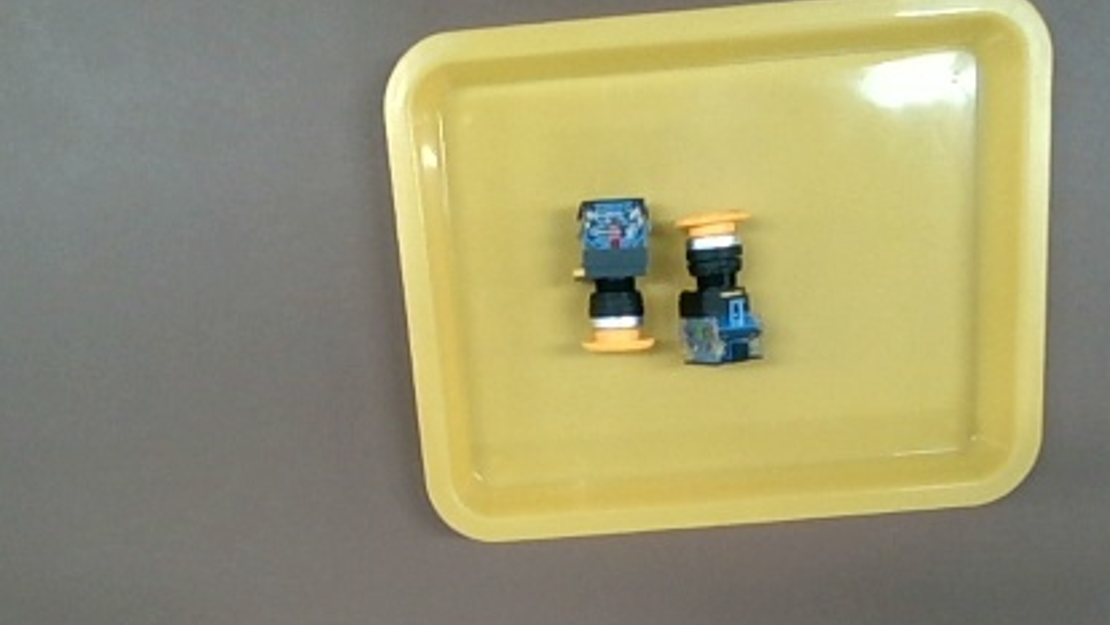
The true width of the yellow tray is 33.0 centimeters.
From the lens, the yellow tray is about 54.3 centimeters away.
